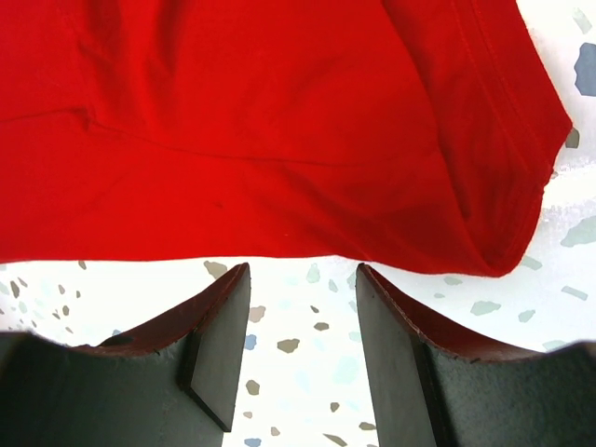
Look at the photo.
1. Of the surface at column 222, row 349 and the surface at column 90, row 276, which is a longer way from the camera?
A: the surface at column 222, row 349 B: the surface at column 90, row 276
B
2. Find the depth of the surface at column 53, row 410.
A: 3.9 cm B: 7.5 cm
A
3. The surface at column 53, row 410 from the surface at column 480, row 226, distance?
A: 33.0 cm B: 126.4 cm C: 64.6 cm D: 16.9 cm
D
